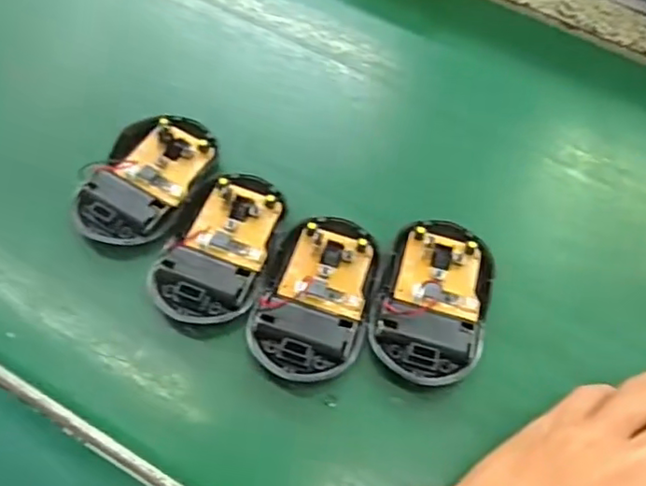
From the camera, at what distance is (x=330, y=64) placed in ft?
1.391

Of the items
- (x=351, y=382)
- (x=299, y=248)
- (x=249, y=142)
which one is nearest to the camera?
(x=351, y=382)

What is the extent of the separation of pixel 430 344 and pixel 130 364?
15.4cm

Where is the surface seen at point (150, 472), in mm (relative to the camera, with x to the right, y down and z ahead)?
(-81, 108, 285)

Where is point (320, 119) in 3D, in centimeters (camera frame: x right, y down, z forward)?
(-0.2, -8.3, 40.4)

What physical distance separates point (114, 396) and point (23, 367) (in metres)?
0.049

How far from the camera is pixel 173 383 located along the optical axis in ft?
1.013

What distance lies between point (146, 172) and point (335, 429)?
18.4 centimetres

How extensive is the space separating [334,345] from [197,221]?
0.108m

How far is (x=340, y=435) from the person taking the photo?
29.8 cm

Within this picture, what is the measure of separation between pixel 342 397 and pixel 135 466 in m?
0.104

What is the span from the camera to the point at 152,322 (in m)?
0.320

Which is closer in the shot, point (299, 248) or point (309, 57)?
point (299, 248)

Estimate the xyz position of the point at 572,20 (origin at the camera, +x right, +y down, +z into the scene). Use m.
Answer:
(0.189, -0.168, 0.457)

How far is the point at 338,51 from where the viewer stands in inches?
16.98

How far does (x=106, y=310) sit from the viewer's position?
1.067 feet

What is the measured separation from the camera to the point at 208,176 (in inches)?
14.29

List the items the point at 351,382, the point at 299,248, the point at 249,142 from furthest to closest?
the point at 249,142
the point at 299,248
the point at 351,382

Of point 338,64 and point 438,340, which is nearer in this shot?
point 438,340

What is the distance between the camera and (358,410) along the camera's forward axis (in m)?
0.303

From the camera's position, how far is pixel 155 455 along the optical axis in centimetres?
29.2

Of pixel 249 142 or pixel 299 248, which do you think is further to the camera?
pixel 249 142

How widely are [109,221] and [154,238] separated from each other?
1.02 inches
